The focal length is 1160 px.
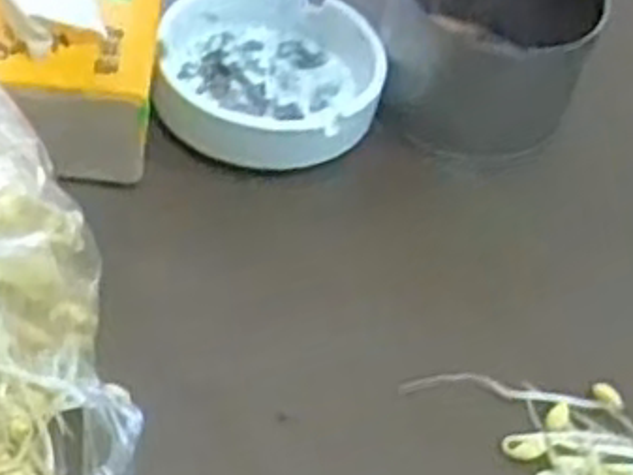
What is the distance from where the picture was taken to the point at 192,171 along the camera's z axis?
1.637ft

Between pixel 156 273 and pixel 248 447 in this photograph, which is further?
pixel 156 273

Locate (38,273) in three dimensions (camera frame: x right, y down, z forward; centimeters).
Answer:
(-9.1, 1.1, 37.4)

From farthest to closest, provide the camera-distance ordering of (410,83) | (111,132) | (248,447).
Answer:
1. (410,83)
2. (111,132)
3. (248,447)

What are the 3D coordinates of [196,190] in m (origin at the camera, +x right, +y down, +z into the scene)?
(-0.052, -0.020, 0.498)

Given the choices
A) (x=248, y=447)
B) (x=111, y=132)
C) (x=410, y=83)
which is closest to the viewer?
(x=248, y=447)

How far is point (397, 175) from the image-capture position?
53.2cm

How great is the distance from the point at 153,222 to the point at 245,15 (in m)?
0.122

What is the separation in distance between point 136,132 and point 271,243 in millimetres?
77

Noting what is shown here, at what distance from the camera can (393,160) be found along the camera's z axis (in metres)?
0.529

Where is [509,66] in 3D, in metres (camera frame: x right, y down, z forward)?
(0.079, -0.071, 0.525)

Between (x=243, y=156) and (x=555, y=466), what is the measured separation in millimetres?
180

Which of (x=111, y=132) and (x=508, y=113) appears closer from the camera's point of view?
(x=111, y=132)

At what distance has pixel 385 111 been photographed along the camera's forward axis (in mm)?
525

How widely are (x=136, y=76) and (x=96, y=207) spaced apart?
5.8cm

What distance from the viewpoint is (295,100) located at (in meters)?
0.529

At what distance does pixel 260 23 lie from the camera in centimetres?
55.7

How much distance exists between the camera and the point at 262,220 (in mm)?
504

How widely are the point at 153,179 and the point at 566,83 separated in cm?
18.1

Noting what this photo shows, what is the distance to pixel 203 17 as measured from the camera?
54.8 centimetres

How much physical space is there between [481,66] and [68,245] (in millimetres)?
215

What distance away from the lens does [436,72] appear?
519 mm

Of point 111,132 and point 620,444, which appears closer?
point 620,444
